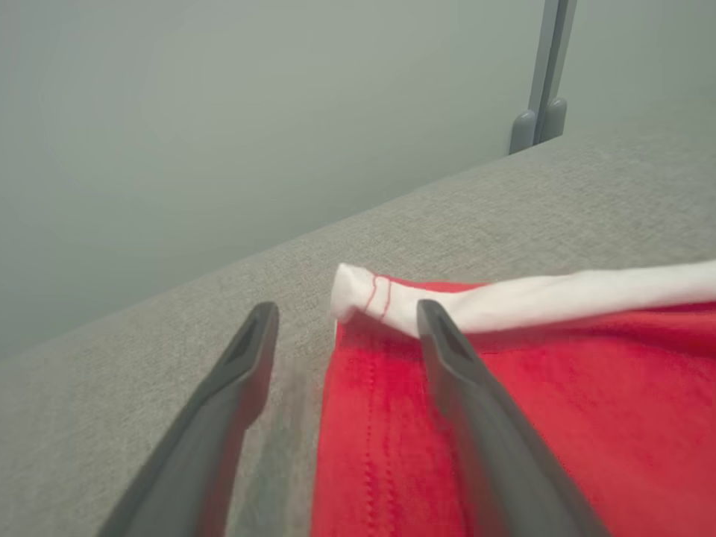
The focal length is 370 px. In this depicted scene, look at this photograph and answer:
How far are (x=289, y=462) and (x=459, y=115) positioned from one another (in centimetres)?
48.0

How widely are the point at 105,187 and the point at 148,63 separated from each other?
12.6cm

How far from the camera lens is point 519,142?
1.840ft

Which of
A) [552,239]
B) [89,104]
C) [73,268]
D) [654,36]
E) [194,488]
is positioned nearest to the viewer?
[194,488]

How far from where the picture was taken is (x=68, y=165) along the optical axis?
320mm

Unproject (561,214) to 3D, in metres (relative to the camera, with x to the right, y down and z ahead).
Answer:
(0.106, -0.028, 0.192)

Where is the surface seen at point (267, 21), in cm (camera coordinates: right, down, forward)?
(-8.3, -22.5, 32.3)

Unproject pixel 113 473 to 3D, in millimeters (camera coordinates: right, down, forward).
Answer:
(-81, 68, 119)

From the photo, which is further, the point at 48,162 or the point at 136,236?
the point at 136,236

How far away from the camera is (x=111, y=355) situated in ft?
0.54

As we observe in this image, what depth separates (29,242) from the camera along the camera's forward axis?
1.132 ft

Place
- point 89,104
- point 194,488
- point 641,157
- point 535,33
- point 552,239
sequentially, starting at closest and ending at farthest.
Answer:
point 194,488, point 552,239, point 641,157, point 89,104, point 535,33

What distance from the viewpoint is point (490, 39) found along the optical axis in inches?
17.20

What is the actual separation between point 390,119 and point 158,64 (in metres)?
0.25

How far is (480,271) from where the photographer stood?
0.17 meters

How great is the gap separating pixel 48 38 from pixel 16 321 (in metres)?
0.30

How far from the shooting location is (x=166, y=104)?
32.7 centimetres

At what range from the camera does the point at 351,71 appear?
0.39 metres

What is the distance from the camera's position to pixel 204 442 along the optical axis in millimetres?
65

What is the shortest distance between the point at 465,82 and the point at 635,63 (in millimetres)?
357

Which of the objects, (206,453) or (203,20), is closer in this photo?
(206,453)

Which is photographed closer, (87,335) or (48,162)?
(87,335)

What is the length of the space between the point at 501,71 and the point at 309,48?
0.27 meters
